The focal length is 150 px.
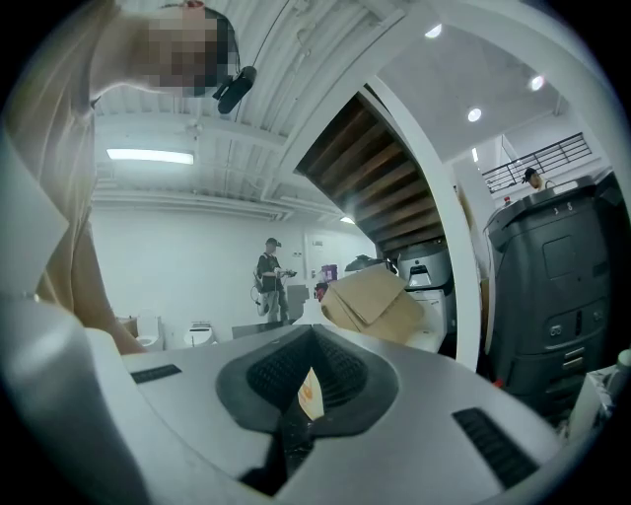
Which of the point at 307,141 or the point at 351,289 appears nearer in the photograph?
the point at 351,289

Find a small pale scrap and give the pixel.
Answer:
(310, 392)

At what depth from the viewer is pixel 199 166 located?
179.0 centimetres

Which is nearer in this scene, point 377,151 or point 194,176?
point 377,151

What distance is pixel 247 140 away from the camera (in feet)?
4.612

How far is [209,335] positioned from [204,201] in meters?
2.171

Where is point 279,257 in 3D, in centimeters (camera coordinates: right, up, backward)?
(-75.4, -14.8, -312.0)

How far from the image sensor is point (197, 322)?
201.8cm

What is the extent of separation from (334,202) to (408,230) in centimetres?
128.9

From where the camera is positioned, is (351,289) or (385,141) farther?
(385,141)

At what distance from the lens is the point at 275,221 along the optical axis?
326.9 centimetres

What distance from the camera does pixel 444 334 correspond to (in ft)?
2.469

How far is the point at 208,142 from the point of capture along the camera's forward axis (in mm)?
1451

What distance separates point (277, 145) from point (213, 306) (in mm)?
2701

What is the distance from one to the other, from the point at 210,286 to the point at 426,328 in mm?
3024

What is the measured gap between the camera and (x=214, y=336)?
6.654 feet

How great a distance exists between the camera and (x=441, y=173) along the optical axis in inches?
20.34

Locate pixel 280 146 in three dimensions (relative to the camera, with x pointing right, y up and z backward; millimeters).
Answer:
(-418, 1274, -1575)
